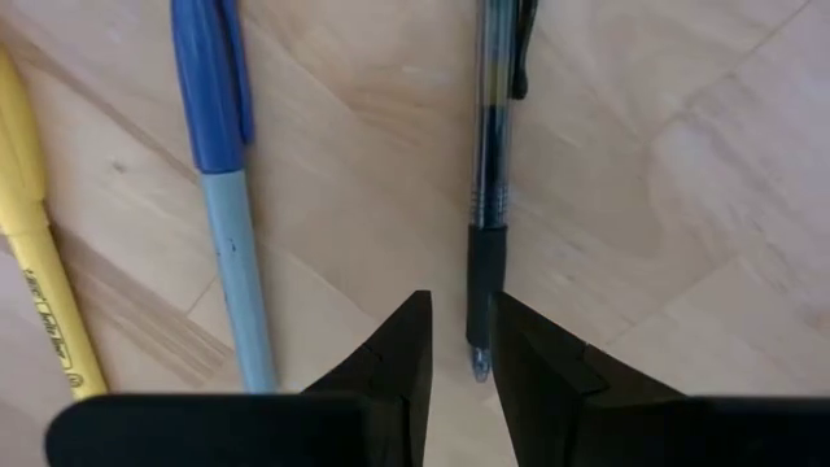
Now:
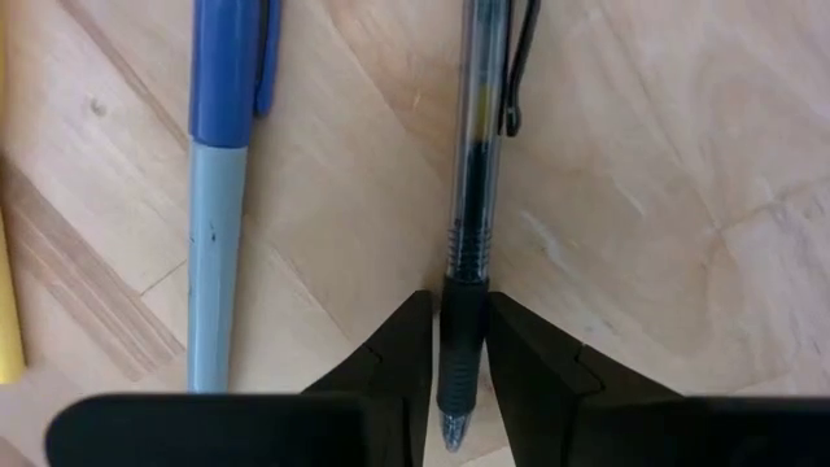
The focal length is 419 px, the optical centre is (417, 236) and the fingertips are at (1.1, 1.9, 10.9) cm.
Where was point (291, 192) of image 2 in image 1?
[288, 199]
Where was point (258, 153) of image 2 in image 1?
[254, 174]
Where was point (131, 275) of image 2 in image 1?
[176, 298]
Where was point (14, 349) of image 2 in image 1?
[96, 378]
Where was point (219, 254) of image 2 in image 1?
[241, 261]
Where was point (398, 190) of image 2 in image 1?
[374, 173]
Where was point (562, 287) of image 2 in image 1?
[529, 224]
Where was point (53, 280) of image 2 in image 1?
[117, 319]
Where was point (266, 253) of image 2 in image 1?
[280, 253]
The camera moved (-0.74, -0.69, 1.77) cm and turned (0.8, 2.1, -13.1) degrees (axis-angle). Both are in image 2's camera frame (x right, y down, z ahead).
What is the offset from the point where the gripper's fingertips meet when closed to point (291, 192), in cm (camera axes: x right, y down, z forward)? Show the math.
Match in image 1: (288, 199)
Lens distortion: small
Corrected for the turn = (288, 199) rotated by (-0.8, -2.1, 13.1) degrees = (283, 174)
Shift in y = 174 - 192 = -18 px
Pixels from centre = 174 - 236 = -62 px
Depth = (focal length · move down - pixels from centre · move ahead) / shift = (419 · (-0.69) - (-62) · 1.77) / (-18) = (-289.11 - (-109.74)) / (-18) = -179.37 / (-18) = 10.0 cm
Right of the camera = (x - centre x) · depth / focal length = (291 - 417) · 10.0 / 419 = -3.0 cm
Down from the camera = (y - centre y) · depth / focal length = (192 - 236) · 10.0 / 419 = -1.1 cm
Offset = (right, down, depth) - fingertips = (-3.0, -1.1, 10.0) - (1.1, 1.9, 10.9) = (-4.1, -3.0, -0.9) cm
Is that point where the fingertips would close? no
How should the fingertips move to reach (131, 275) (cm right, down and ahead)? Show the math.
Match in image 1: (176, 298)
Lens distortion: small
Corrected for the turn = (176, 298) rotated by (-0.8, -2.1, 13.1) degrees = (146, 246)
Shift in y = 246 - 275 = -29 px
Pixels from centre = 246 - 236 = 10 px
Depth = (focal length · move down - pixels from centre · move ahead) / shift = (419 · (-0.69) - 10 · 1.77) / (-29) = (-289.11 - 17.7) / (-29) = -306.81 / (-29) = 10.6 cm
Right of the camera = (x - centre x) · depth / focal length = (131 - 417) · 10.6 / 419 = -7.2 cm
Down from the camera = (y - centre y) · depth / focal length = (275 - 236) · 10.6 / 419 = 1.0 cm
Offset = (right, down, depth) - fingertips = (-7.2, 1.0, 10.6) - (1.1, 1.9, 10.9) = (-8.3, -0.9, -0.3) cm
Is that point where the fingertips would close? no
